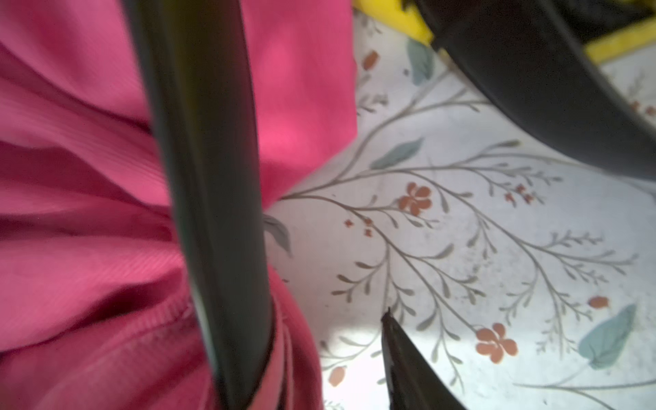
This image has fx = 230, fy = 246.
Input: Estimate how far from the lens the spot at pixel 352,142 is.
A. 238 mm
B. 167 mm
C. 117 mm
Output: C
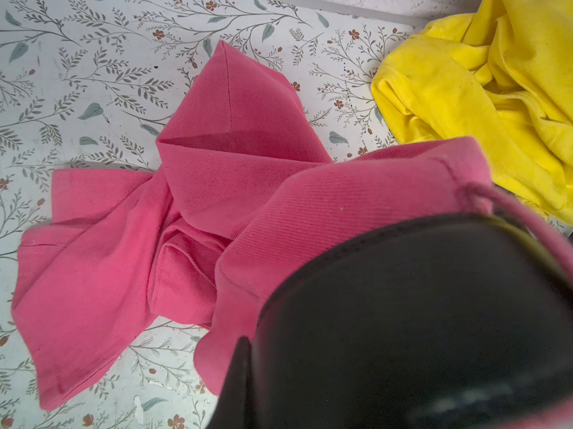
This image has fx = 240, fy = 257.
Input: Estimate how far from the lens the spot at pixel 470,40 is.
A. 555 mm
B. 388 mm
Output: B
